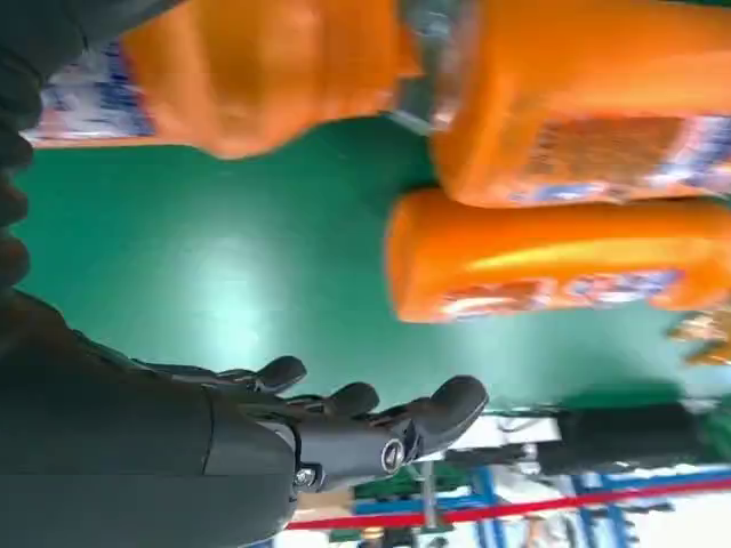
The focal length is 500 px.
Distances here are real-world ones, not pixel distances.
> Distance of pixel (708, 32) relative to pixel (675, 111)? Use a full sentence.
The segment joining pixel (675, 111) and pixel (708, 32) has a length of 2.8cm.
> distance camera pixel (489, 137)
Tell me briefly.
The picture puts pixel (489, 137) at a depth of 18.2cm.
> From where this photo was taken, how far away is pixel (605, 127)? Use a full sentence.
From where the picture was taken, pixel (605, 127) is about 18.5cm away.
> Which is the far one, pixel (545, 180) or pixel (348, 46)? Use a full sentence.
Comparing pixel (348, 46) and pixel (545, 180), the more distant object is pixel (545, 180).
> What is the distance between the camera and pixel (708, 32)? Tell me briefly.
The distance from the camera to pixel (708, 32) is 17.6cm.
> If I'm looking through this camera, how far away is pixel (675, 111)? Tell me briefly.
From the lens, pixel (675, 111) is about 18.3cm away.
> So is pixel (291, 99) further from the camera than 29cm, would you say? Write 1 for yes and 0 for no.
0
